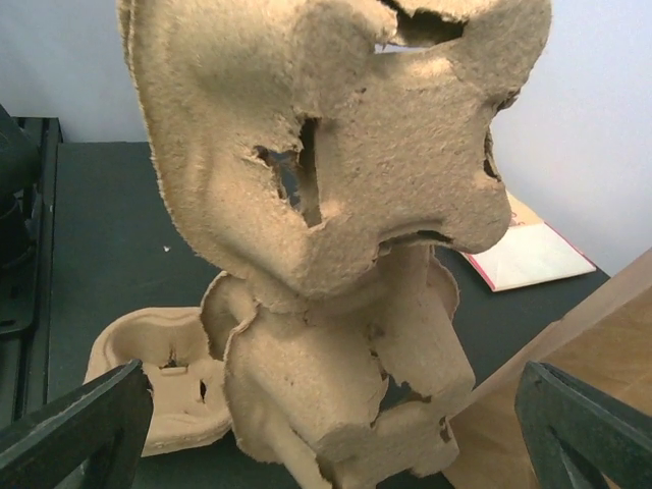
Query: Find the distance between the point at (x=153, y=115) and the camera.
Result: approximately 9.5 cm
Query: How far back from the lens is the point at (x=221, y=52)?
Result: approximately 7.8 cm
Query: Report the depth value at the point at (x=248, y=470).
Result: approximately 29.3 cm
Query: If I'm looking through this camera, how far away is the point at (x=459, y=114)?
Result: approximately 8.2 cm
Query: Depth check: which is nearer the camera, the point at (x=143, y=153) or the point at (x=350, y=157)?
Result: the point at (x=350, y=157)
